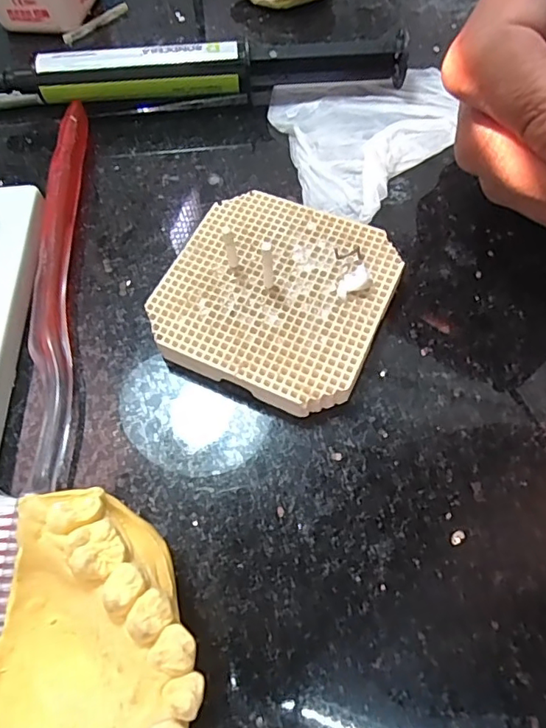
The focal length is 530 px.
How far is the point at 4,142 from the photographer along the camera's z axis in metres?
0.21

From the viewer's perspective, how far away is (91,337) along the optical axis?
0.17 metres

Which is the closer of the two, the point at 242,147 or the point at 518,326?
the point at 518,326

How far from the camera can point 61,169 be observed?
0.604 feet

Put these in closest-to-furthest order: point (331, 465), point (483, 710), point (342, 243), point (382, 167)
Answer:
1. point (483, 710)
2. point (331, 465)
3. point (342, 243)
4. point (382, 167)

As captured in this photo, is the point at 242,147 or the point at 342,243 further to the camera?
the point at 242,147

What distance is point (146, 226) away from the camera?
0.19 m

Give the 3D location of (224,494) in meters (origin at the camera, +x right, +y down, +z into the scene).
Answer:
(-0.013, 0.035, 0.143)

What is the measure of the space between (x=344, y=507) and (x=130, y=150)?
0.511ft

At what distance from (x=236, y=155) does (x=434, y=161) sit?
74mm

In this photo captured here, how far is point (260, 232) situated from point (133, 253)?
0.05 meters

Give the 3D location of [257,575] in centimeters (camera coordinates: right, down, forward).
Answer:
(-0.4, 5.2, 13.3)

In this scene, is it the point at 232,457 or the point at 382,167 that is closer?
the point at 232,457

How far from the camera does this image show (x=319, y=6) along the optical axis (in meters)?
0.24

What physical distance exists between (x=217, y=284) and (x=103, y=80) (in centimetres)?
10.3

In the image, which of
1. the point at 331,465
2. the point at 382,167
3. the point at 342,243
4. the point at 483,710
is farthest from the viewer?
the point at 382,167

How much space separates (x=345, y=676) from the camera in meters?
0.12

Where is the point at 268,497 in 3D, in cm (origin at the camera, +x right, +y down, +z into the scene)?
(-0.1, 3.5, 14.2)

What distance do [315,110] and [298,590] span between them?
176 mm

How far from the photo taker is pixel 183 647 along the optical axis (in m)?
0.10

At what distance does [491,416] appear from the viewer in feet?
0.50

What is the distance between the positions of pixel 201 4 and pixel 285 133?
10.4 centimetres

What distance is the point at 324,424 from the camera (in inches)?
5.95
